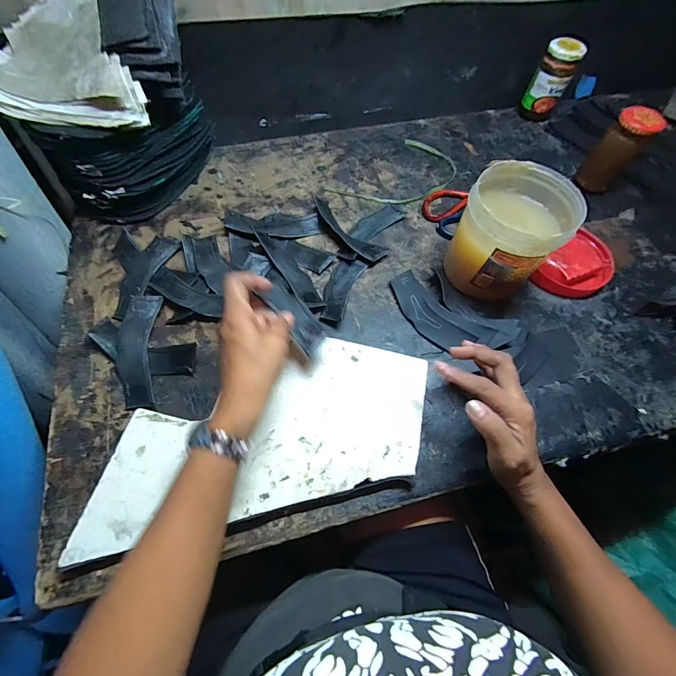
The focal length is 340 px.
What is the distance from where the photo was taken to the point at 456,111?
0.693 metres

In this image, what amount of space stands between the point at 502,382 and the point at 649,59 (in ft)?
3.063

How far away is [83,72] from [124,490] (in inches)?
18.24

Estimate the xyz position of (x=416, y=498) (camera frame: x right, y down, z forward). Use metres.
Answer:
(0.080, 0.166, 0.354)

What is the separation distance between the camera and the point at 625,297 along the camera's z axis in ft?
1.621

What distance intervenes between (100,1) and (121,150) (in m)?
0.149

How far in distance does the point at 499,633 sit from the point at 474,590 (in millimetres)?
179

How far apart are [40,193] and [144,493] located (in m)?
0.405

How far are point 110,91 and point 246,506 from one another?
0.469m

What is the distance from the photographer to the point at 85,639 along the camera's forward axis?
7.97 inches

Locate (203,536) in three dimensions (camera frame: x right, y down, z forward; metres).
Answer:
(-0.101, 0.148, 0.249)

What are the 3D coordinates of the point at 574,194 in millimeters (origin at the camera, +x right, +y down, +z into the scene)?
(264, -161, 393)

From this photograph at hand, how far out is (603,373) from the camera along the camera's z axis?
0.435m

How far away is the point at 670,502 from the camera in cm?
74.5

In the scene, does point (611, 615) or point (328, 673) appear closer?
point (328, 673)

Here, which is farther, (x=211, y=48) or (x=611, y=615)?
(x=211, y=48)

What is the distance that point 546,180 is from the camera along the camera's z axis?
1.353 ft

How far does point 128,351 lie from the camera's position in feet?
1.306

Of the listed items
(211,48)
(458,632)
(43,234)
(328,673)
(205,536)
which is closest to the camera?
(328,673)

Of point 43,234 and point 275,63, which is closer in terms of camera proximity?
point 43,234

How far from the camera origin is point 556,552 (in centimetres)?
31.7

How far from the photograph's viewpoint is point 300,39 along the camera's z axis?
0.546m

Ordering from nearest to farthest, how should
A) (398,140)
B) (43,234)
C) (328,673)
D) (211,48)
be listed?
(328,673) → (43,234) → (211,48) → (398,140)
